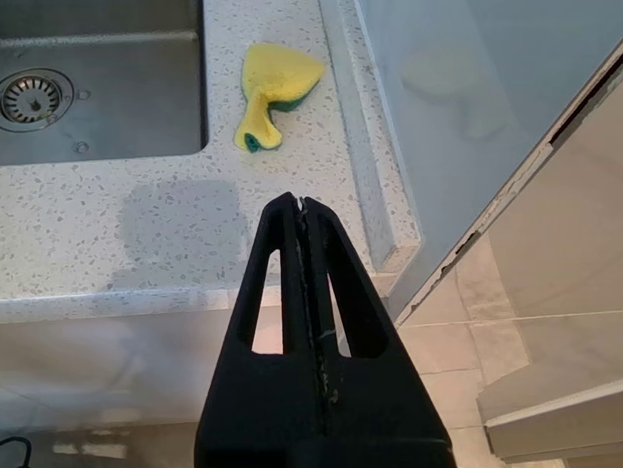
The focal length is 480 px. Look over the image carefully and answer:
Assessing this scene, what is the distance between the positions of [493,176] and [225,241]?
159 mm

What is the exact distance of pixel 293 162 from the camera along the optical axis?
0.326 metres

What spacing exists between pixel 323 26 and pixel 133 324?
27.8 cm

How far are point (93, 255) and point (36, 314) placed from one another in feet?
0.166

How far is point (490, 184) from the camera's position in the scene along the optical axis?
0.202 metres

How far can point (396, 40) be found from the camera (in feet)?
0.918

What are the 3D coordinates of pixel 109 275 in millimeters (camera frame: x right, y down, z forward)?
(-121, 25, 272)

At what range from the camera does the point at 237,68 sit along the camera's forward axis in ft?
1.194

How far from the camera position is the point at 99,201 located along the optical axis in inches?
11.54

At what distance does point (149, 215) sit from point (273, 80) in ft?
0.422

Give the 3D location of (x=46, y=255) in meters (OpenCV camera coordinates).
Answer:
(-0.162, 0.013, 0.272)

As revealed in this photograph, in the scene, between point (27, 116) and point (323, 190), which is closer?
point (323, 190)

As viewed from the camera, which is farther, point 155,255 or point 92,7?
point 92,7

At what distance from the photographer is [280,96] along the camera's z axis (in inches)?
13.07

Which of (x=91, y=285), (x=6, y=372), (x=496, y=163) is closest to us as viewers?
(x=496, y=163)

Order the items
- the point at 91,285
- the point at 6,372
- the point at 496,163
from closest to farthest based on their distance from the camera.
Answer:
the point at 496,163
the point at 91,285
the point at 6,372

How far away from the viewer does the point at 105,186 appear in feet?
0.981

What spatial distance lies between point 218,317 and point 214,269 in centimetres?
6.1

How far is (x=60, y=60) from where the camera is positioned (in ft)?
1.538

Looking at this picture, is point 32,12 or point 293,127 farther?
point 32,12

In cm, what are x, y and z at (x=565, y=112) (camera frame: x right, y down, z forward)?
(7.9, -3.8, 15.9)

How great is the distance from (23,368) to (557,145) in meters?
0.423

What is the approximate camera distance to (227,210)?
0.302 m
